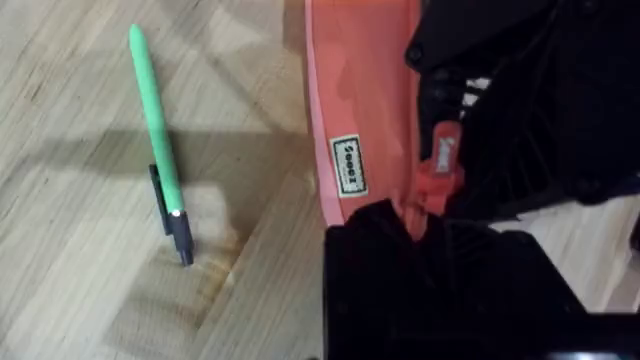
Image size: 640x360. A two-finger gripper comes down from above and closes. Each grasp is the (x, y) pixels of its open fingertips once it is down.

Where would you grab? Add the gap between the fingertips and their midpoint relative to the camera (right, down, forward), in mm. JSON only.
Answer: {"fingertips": [[123, 193], [207, 179]], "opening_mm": 48, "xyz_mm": [-91, 1, 222]}

